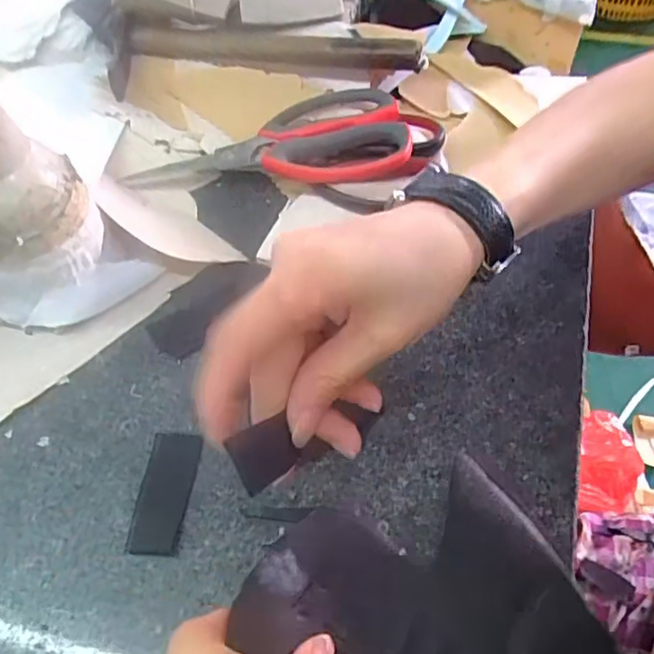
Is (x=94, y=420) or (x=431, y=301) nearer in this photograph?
(x=431, y=301)

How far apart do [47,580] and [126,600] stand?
0.037m

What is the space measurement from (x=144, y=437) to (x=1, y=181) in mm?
143

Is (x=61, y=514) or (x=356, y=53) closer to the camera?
(x=61, y=514)

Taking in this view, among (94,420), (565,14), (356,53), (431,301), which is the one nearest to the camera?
(431,301)

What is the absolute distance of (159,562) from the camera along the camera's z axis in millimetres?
261

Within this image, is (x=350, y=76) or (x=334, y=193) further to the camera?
(x=350, y=76)

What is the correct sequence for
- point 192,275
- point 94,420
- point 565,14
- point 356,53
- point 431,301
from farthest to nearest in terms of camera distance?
point 565,14, point 356,53, point 192,275, point 94,420, point 431,301

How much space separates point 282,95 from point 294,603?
36.0 centimetres

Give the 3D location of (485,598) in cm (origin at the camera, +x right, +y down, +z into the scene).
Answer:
(6.7, 11.5, 24.9)

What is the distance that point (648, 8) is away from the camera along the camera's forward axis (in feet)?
5.709

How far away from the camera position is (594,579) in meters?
0.351

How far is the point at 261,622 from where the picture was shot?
22.4 cm

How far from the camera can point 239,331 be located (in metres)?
0.205

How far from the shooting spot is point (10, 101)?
0.409 metres

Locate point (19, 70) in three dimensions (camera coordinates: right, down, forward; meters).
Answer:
(-0.219, -0.183, 0.415)

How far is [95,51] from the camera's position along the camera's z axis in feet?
1.483

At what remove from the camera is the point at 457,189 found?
0.779ft

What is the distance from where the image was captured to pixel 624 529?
0.391 m

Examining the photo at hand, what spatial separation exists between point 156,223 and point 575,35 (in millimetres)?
384

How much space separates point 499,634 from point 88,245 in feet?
0.916

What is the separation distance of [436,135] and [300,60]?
0.116 m

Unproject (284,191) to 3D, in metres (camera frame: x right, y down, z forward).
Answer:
(-0.029, -0.093, 0.403)
